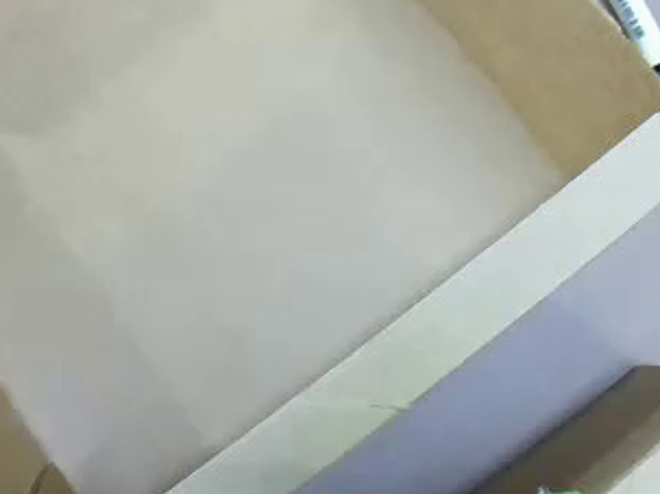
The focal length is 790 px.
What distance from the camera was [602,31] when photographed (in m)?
0.176

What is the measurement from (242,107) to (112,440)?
0.380 feet

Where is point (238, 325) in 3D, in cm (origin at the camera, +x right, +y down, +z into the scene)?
(-2.8, 2.4, 24.3)

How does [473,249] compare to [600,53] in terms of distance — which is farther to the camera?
[473,249]

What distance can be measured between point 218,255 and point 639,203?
5.32 inches

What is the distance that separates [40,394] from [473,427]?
13.8 centimetres

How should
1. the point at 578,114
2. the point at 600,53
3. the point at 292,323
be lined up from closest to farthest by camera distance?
1. the point at 600,53
2. the point at 578,114
3. the point at 292,323

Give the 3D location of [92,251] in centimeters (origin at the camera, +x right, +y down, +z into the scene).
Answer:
(-7.7, 0.1, 24.8)

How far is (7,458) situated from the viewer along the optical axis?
21.4 cm

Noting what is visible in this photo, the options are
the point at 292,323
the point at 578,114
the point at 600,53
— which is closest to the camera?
the point at 600,53

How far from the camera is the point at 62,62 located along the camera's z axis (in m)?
0.260

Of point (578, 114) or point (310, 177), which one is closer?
point (578, 114)

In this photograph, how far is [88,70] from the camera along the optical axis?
259mm

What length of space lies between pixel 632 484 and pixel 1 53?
24.2 centimetres

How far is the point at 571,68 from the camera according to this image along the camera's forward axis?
7.91 inches

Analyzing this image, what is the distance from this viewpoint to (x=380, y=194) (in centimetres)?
24.9

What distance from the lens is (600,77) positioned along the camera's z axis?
191 mm

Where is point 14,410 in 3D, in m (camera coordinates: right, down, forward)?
(-0.103, 0.052, 0.240)

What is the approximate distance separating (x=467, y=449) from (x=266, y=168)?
108 mm

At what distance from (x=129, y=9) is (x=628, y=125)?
0.554 ft

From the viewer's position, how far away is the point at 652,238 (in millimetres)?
241

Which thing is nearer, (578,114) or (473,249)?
(578,114)

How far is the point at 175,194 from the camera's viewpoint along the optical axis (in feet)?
0.823
